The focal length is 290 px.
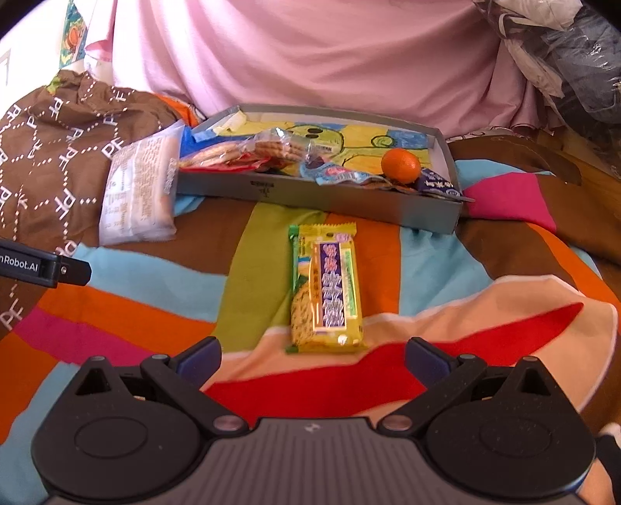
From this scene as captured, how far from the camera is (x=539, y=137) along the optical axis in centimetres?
36.4

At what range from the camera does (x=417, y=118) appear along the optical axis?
40.5cm

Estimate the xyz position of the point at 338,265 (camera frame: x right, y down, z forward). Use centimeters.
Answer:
(1.9, -0.4, 22.2)

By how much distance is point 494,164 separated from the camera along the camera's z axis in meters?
0.245

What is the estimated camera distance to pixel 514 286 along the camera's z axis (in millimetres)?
166

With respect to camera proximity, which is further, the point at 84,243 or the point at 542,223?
the point at 84,243

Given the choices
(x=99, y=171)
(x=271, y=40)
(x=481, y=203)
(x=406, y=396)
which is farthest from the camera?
(x=271, y=40)

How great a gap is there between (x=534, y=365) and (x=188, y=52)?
1.978 ft

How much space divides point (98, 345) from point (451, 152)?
43.9cm

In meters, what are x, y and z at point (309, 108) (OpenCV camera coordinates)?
(-0.007, -0.264, 0.420)

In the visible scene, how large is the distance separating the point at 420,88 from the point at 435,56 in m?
0.075

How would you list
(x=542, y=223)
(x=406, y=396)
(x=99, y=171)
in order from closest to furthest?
(x=406, y=396) → (x=542, y=223) → (x=99, y=171)

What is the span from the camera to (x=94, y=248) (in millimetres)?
239

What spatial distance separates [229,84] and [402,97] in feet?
0.985

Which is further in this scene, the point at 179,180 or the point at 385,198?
the point at 179,180

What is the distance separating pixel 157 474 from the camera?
36 mm

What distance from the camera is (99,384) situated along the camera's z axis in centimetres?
6.7

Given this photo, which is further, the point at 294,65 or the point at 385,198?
the point at 294,65

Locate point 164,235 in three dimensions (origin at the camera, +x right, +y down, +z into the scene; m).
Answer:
(-0.138, -0.032, 0.241)

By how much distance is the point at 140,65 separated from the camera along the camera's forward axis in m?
0.391

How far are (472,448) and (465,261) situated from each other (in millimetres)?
204

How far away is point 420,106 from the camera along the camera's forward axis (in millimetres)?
397

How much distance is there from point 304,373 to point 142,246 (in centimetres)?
19.2
